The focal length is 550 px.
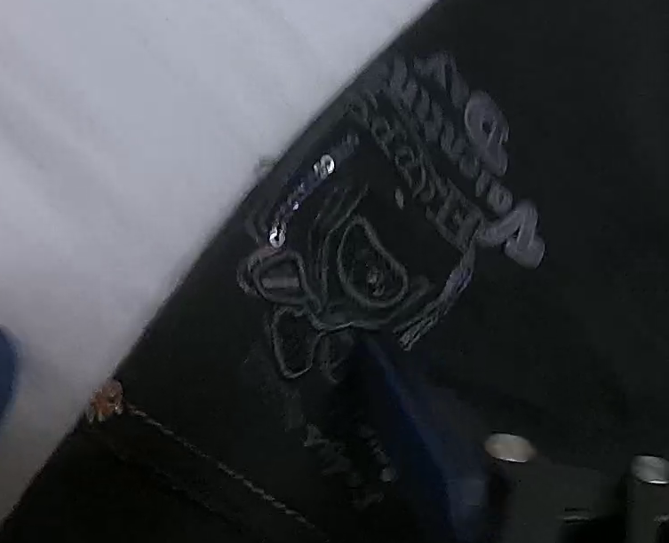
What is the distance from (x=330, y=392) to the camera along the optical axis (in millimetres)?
123

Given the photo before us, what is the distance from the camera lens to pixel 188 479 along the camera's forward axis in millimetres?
112

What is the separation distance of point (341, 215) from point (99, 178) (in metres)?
0.06

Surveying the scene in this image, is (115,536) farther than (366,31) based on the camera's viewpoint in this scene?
No

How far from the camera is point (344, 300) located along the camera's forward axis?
0.13 metres

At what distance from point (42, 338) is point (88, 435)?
1.00 inches

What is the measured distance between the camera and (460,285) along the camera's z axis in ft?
0.46

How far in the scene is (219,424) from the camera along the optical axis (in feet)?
0.38

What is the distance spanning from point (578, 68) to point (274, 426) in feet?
0.49

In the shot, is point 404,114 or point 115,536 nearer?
point 115,536

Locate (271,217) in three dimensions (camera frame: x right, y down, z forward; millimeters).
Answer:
(-15, -13, 128)

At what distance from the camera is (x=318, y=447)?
121 mm

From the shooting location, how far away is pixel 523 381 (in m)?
0.14

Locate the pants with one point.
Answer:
[601, 170]

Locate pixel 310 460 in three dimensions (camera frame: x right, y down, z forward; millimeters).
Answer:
(-4, 43, 120)

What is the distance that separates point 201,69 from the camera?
0.14 metres

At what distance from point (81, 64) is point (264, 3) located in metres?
0.06
